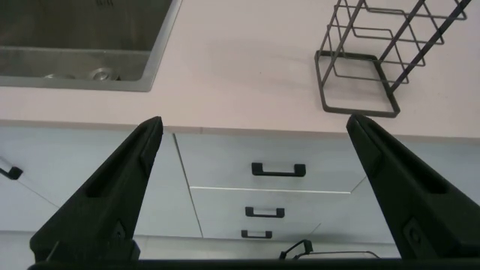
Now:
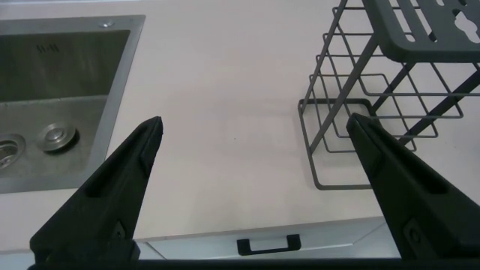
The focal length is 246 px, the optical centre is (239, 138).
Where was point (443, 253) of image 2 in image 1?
on the gripper
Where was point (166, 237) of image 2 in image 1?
[202, 130]
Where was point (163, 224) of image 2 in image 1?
[200, 121]
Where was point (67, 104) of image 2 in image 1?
[112, 55]
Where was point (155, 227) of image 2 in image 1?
[193, 122]
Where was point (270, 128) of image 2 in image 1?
[289, 68]
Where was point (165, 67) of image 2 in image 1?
[205, 19]
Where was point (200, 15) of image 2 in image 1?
out of view
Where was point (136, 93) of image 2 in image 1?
[180, 34]
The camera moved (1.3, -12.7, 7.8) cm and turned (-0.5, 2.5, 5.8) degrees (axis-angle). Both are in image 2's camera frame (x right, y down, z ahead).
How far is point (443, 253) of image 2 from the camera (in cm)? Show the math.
In image 1: it moves with the camera, so can't triangulate
Estimated depth ≈ 7.1 cm
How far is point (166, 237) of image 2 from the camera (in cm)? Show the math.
In image 1: (202, 130)
Lens distortion: small
Corrected for the turn = (202, 130) rotated by (0.5, -2.5, -5.8) degrees = (190, 132)
Shift in y = 132 − 237 = -105 px
Pixels from centre = 132 − 138 = -6 px
Depth = (focal length × move down − pixels from centre × move ahead) / shift = (246 × (-12.7) − (-6) × 7.8) / (-105) = (-3124.2 − (-46.8)) / (-105) = -3077.4 / (-105) = 29.3 cm
